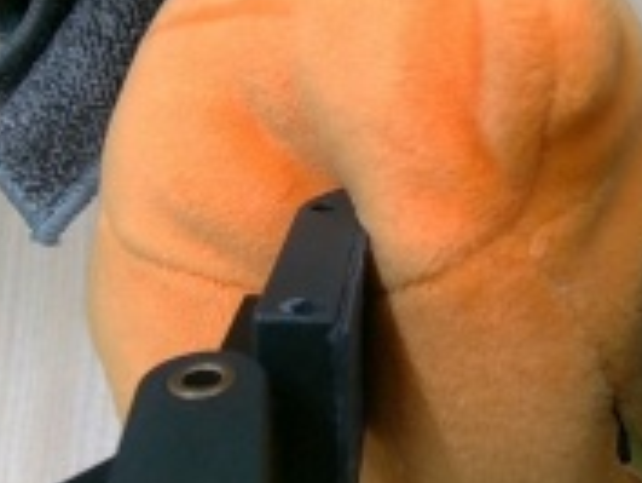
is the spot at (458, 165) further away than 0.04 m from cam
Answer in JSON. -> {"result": true}
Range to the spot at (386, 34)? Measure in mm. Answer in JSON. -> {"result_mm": 85}
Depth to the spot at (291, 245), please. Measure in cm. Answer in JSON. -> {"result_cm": 8.3}
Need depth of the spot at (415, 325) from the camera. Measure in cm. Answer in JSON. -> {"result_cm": 8.3}
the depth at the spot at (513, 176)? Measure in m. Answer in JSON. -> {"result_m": 0.081}
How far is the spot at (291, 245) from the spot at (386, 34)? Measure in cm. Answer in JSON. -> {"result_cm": 2.5}
